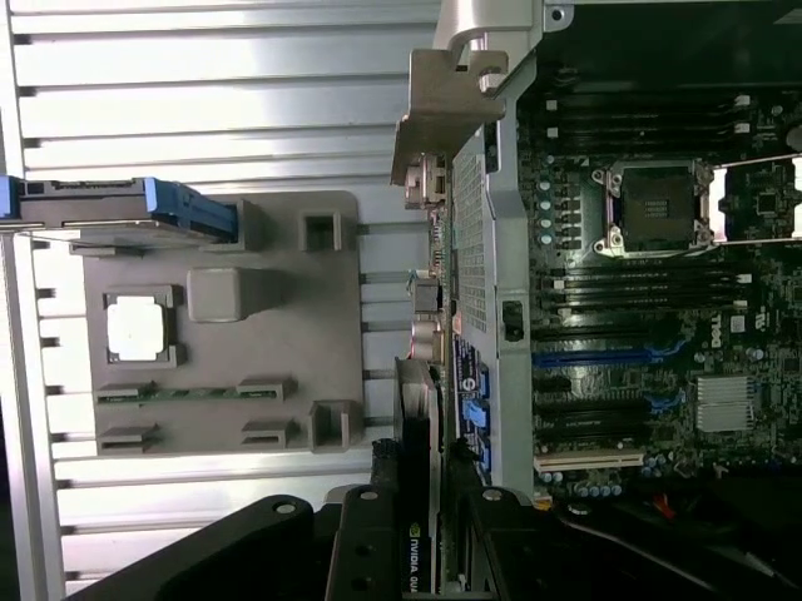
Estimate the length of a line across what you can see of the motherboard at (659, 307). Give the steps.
Real size: about 30.4 cm
Opposite edges: (659, 94), (659, 477)
Apparent size = 477 - 94 = 383 px
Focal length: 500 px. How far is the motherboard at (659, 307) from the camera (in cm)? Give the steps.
Depth = focal length * real size / apparent size = 500 * 30.4 / 383 = 39.7 cm
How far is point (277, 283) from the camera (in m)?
0.39
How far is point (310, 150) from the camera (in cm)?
39.9
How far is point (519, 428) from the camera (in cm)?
24.3
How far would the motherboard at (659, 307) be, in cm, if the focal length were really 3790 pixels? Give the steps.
Depth = focal length * real size / apparent size = 3790 * 30.4 / 383 = 300.8 cm
